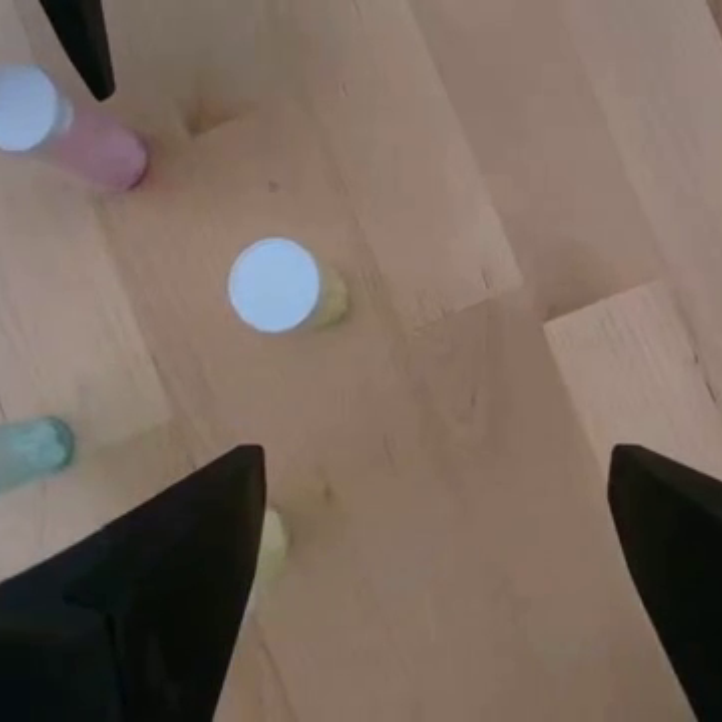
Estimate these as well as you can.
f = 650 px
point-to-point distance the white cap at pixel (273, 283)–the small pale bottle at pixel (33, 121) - 0.09 m.
